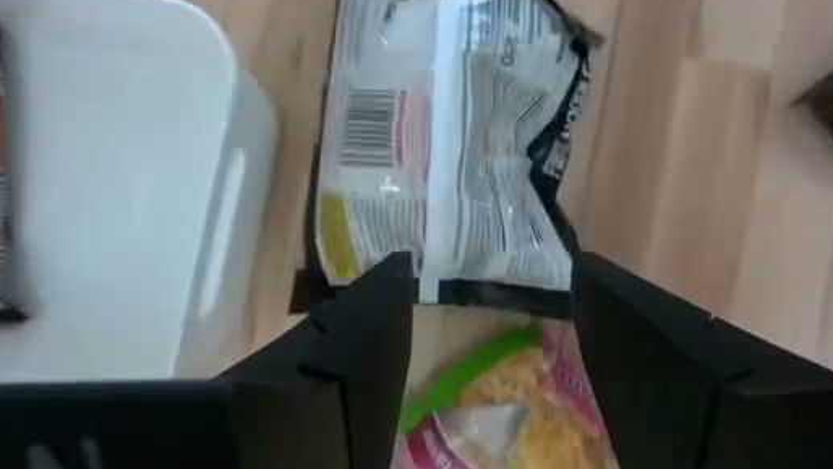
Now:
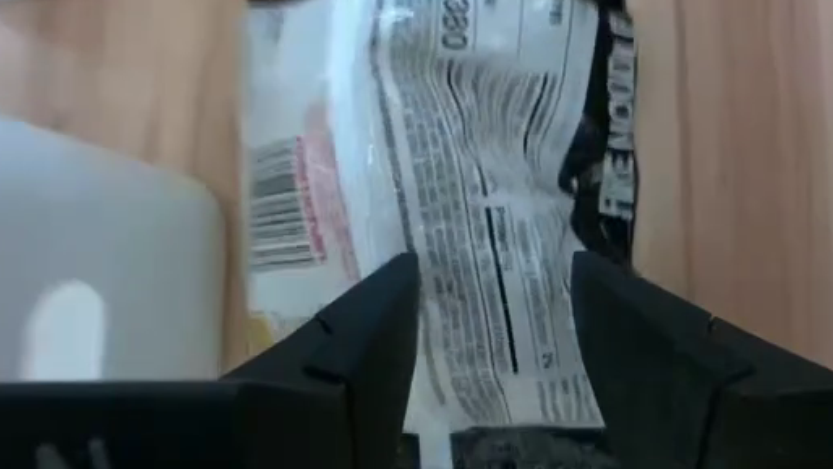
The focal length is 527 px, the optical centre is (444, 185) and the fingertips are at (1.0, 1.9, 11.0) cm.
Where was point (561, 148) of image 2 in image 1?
[535, 132]
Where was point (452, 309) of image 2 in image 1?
[477, 209]
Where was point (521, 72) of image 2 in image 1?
[531, 86]
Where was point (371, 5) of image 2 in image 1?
[464, 23]
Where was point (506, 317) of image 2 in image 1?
[501, 220]
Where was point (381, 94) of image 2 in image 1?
[465, 85]
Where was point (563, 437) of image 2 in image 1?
[505, 288]
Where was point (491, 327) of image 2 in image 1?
[491, 226]
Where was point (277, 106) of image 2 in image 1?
[386, 65]
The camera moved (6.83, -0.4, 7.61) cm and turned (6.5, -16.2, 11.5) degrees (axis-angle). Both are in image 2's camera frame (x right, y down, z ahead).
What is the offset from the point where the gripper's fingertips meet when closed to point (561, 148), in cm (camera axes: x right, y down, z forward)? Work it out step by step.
Match in image 1: (535, 132)
Lens distortion: small
With the camera's turn undone = (535, 132) rotated by (-6.5, 16.2, -11.5) degrees = (691, 155)
Shift in x = 691 - 561 = 130 px
Pixels from centre = 691 - 444 = 247 px
Depth = (focal length * move right - pixels from centre * move ahead) / shift = (527 * 6.83 - 247 * 7.61) / 130 = (3599.41 - 1879.67) / 130 = 1719.74 / 130 = 13.2 cm
Right of the camera = (x - centre x) * depth / focal length = (561 - 444) * 13.2 / 527 = 2.9 cm
Down from the camera = (y - centre y) * depth / focal length = (148 - 185) * 13.2 / 527 = -0.9 cm
From the fingertips = (right, down, depth) - fingertips = (2.9, -0.9, 13.2) - (1.0, 1.9, 11.0) = (1.9, -2.8, 2.2) cm
Would the fingertips close on that exact spot? no
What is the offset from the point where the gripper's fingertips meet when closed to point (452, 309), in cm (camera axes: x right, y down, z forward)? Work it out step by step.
Match in image 1: (477, 209)
Lens distortion: small
With the camera's turn undone = (477, 209) rotated by (-6.5, 16.2, -11.5) degrees = (645, 249)
Shift in x = 645 - 452 = 193 px
Pixels from centre = 645 - 444 = 201 px
Depth = (focal length * move right - pixels from centre * move ahead) / shift = (527 * 6.83 - 201 * 7.61) / 193 = (3599.41 - 1529.61) / 193 = 2069.8 / 193 = 10.7 cm
Right of the camera = (x - centre x) * depth / focal length = (452 - 444) * 10.7 / 527 = 0.2 cm
Down from the camera = (y - centre y) * depth / focal length = (309 - 185) * 10.7 / 527 = 2.5 cm
From the fingertips = (right, down, depth) - fingertips = (0.2, 2.5, 10.7) - (1.0, 1.9, 11.0) = (-0.8, 0.6, -0.3) cm
Would the fingertips close on that exact spot? yes
